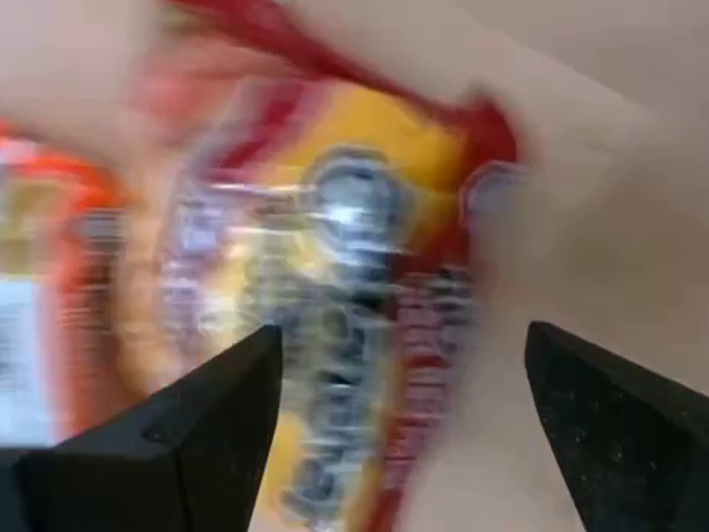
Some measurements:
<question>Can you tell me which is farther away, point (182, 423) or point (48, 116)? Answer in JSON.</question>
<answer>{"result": "point (48, 116)"}</answer>
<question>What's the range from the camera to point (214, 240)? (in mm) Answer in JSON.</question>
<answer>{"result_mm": 115}</answer>
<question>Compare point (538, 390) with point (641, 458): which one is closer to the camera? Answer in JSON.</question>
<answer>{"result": "point (641, 458)"}</answer>
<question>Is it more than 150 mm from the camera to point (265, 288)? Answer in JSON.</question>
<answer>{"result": false}</answer>
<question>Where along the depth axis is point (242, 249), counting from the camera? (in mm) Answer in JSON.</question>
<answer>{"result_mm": 110}</answer>
